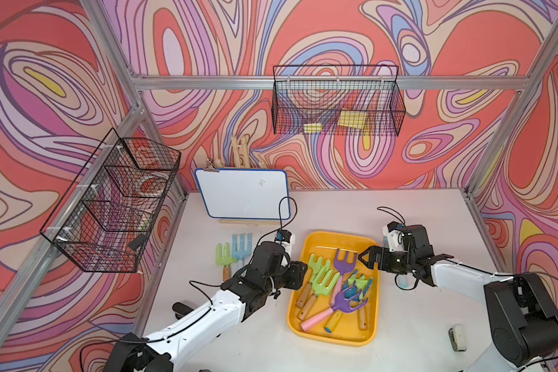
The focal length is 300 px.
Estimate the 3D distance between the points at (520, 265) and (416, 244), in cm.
48.5
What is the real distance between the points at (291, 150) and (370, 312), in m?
0.633
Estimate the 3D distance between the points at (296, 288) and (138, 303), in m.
0.574
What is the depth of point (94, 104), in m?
0.781
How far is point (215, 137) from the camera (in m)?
1.081
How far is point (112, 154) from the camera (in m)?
0.793
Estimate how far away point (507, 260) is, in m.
1.060
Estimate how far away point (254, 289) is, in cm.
61.8
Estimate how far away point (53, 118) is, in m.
0.661
